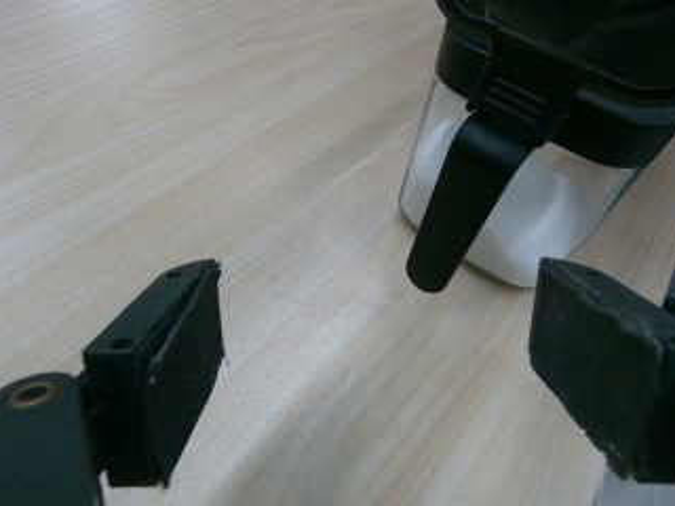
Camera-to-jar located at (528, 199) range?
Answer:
I'd say 156 millimetres.
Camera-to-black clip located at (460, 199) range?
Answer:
I'd say 131 millimetres.
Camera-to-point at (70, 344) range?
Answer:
I'd say 149 millimetres.
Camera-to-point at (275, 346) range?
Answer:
I'd say 158 millimetres.
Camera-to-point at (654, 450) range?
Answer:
I'd say 68 millimetres.
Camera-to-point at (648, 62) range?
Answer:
I'd say 106 millimetres.
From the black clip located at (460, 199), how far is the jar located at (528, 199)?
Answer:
It comes to 39 millimetres.
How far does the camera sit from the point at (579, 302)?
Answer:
82 millimetres or so.
